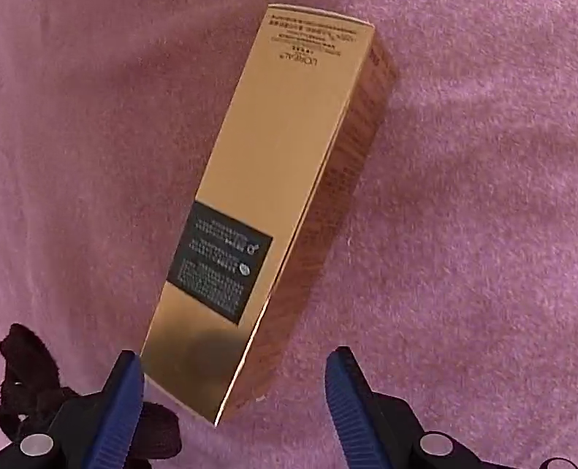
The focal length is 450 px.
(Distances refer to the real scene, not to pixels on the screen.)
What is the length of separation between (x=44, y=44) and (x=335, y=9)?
7.72 inches

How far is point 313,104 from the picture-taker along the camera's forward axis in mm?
116

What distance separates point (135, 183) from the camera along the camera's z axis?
0.628 ft

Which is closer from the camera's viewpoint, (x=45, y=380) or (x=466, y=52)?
(x=466, y=52)

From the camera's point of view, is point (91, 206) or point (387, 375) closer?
point (387, 375)

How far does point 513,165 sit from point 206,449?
0.16 metres

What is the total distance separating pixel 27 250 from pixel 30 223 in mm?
17

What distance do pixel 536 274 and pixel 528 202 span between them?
21mm

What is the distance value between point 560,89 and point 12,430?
278 millimetres

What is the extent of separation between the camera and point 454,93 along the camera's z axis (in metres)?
0.13

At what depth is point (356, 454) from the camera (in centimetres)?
9.0

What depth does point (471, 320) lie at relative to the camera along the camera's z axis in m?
0.13

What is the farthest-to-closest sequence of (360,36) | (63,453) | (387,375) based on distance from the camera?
1. (387,375)
2. (360,36)
3. (63,453)

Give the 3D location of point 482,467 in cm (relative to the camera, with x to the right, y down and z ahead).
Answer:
(3.8, 4.3, 7.0)

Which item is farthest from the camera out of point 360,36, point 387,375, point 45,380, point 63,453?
point 45,380

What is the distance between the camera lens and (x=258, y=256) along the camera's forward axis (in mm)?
121

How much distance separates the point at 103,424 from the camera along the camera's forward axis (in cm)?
8.1

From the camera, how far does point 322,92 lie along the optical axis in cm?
11.5

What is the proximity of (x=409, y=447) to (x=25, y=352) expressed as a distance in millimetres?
185

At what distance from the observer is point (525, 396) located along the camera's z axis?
116 mm

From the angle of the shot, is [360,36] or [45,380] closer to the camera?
[360,36]

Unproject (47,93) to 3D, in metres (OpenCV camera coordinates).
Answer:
(-0.141, -0.086, 0.230)

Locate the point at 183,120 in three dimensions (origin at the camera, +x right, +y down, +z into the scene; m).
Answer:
(-0.043, -0.048, 0.179)
